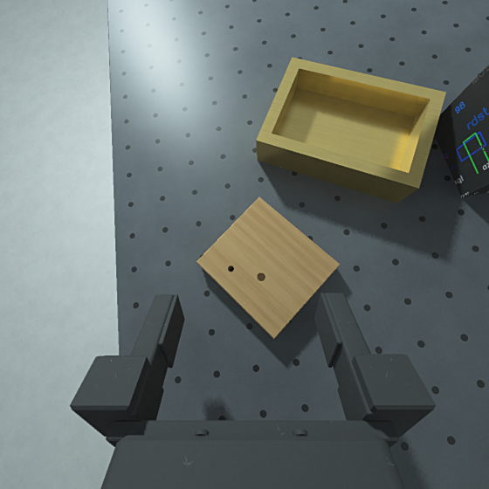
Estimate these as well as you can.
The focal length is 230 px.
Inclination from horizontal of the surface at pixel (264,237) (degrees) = 0
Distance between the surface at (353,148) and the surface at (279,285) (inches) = 5
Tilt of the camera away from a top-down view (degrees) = 13
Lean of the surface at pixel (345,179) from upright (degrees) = 0
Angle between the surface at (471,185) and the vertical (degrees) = 0
